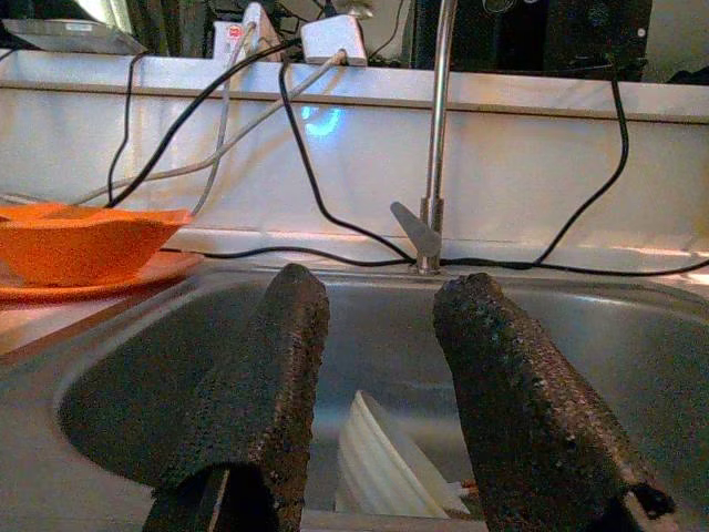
Can you tell how far the spot at (28, 420) is from the camera, in centimetres? Around 17.1 centimetres
Find the depth of the white dishes @ (383, 460). Measure in centimetres. Around 27.9 centimetres
depth of the spot at (536, 83)
Measure in centimetres. Around 52.9 centimetres
How far does the camera sit from the spot at (149, 30), in centimetres? Around 54.5 centimetres
If I'm looking through this camera, how far away is the spot at (495, 389), in centimetres? Around 7.4 centimetres
Is distance camera to the spot at (102, 216) smaller than 25 centimetres? Write 1 for yes and 0 for no. 0
What distance separates the white dishes @ (383, 460) from the spot at (28, 420), in centimetres? Around 19.2 centimetres
